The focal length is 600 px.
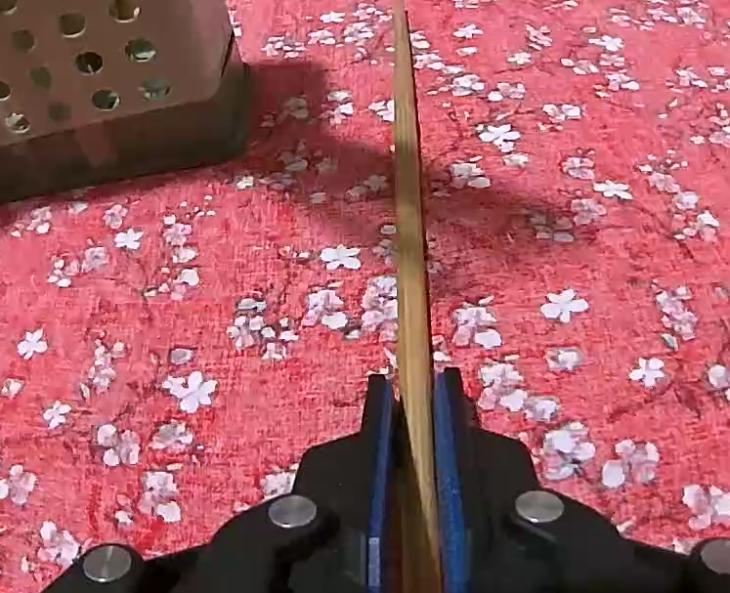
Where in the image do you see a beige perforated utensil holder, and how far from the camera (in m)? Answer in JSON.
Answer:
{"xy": [25, 0], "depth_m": 0.138}

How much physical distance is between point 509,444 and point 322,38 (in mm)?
190

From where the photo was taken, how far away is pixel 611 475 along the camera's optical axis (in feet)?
0.38

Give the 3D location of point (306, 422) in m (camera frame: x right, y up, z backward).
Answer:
(-0.013, -0.029, -0.135)

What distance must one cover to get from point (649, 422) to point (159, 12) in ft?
0.54

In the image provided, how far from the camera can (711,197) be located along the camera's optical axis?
0.510 ft

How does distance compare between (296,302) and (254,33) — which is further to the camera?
(254,33)

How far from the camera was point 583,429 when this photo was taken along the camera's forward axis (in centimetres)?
12.3

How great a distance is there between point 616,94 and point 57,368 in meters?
0.20

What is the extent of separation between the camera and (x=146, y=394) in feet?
0.47

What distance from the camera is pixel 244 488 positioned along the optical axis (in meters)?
0.13

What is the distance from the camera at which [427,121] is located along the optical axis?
19.0 centimetres

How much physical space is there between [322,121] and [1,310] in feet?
0.41

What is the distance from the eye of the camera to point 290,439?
0.435 ft

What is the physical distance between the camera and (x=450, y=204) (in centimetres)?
16.7

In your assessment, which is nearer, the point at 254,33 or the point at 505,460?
the point at 505,460

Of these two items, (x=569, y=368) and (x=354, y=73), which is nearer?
(x=569, y=368)

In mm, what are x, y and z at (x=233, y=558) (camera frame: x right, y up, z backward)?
(-18, -34, -72)
